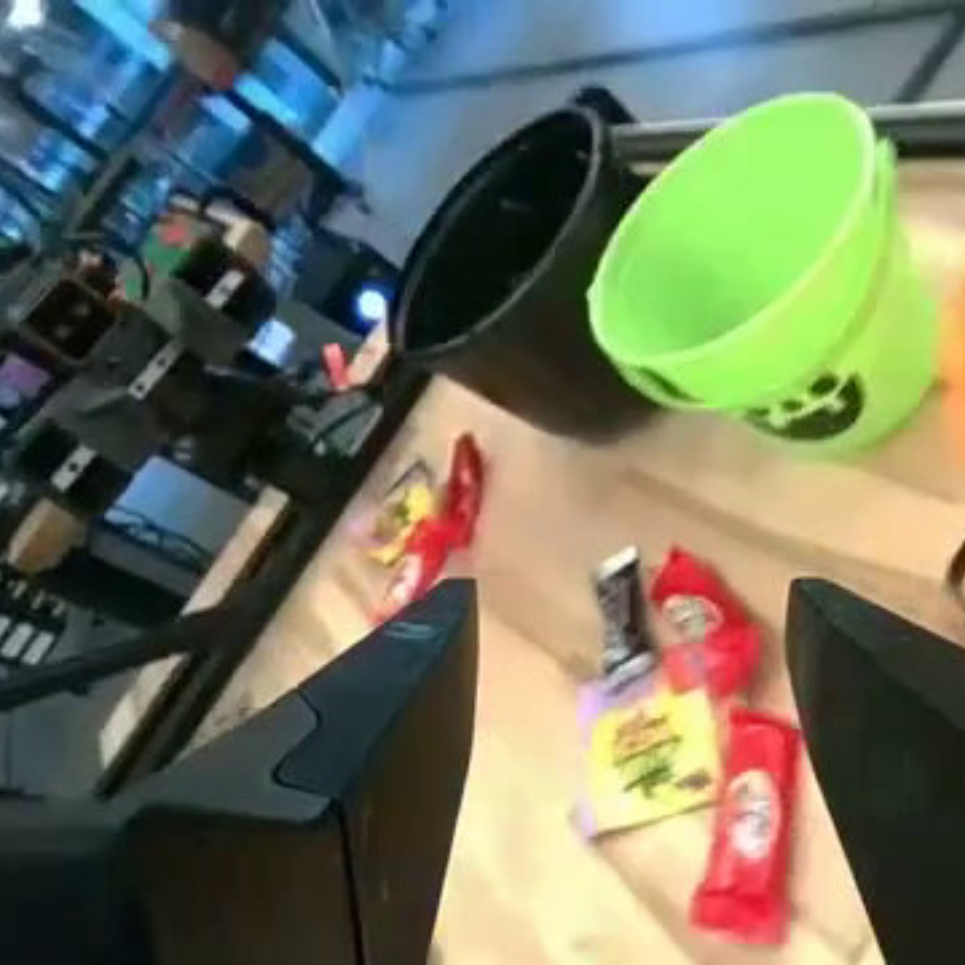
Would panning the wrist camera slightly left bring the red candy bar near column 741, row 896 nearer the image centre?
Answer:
no
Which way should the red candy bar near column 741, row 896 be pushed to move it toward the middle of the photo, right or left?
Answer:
left
